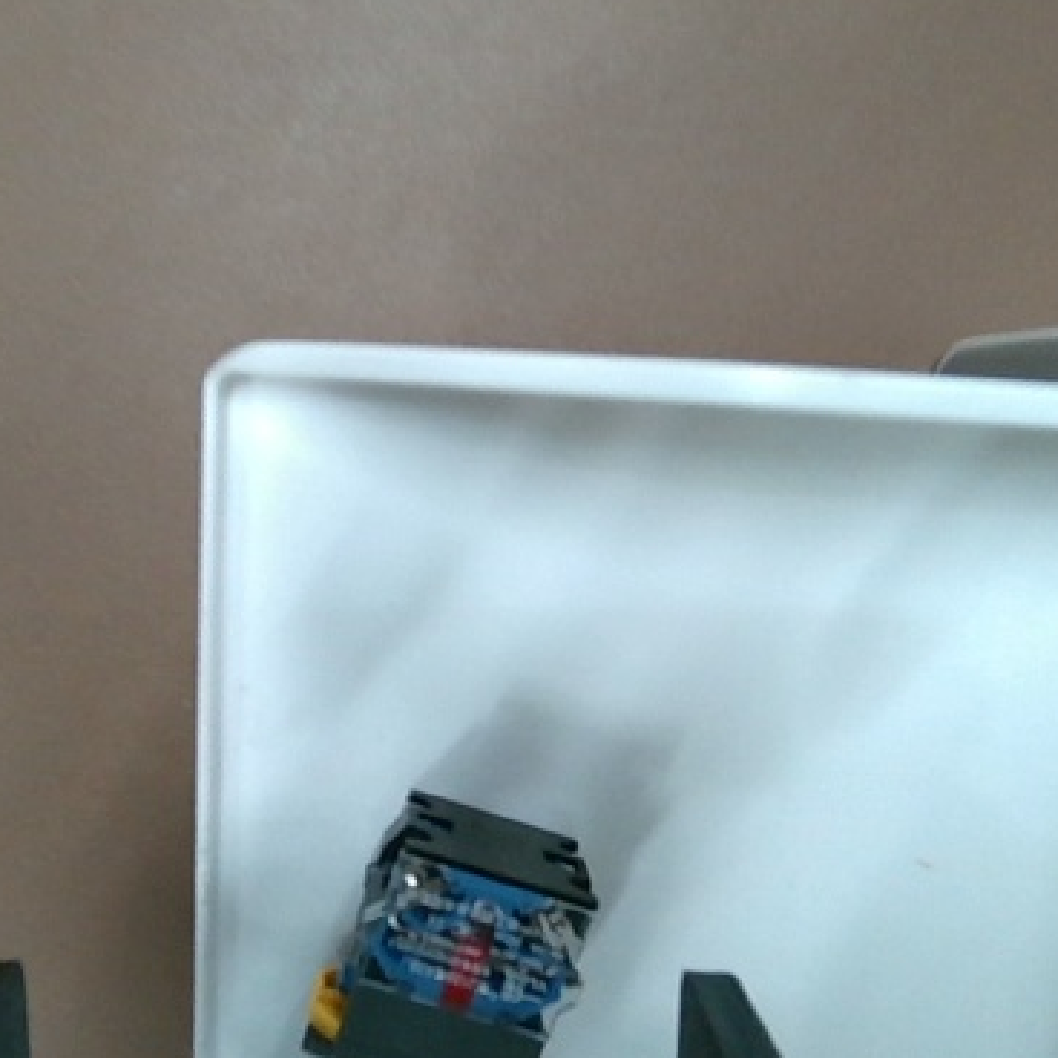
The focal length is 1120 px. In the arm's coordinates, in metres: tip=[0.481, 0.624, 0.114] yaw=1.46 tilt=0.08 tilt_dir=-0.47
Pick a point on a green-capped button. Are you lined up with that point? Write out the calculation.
Green-capped button: pixel (447, 1036)
Going straight down, the gripper lands at: (371, 939)
Offset right in the image ≈ 0.012 m
Offset up in the image ≈ -0.015 m
Image right, in the arm's axes = (cos(yaw), sin(yaw)) = (cos(1.46), sin(1.46)) = (0.111, 0.994)
Image up, in the arm's axes = (-sin(yaw), cos(yaw)) = (-0.994, 0.111)
Move = offset right × image right + offset up × image up = 0.012 × (0.111, 0.994) + (-0.015) × (-0.994, 0.111) = (0.016, 0.010) m
New position = tip + move = (0.481, 0.624) + (0.016, 0.010) = (0.497, 0.634) m
Distance to move = √(0.016² + 0.010²) = 0.019 m
Lined up (within 0.02 m)? 0.019 < 0.02, so yes
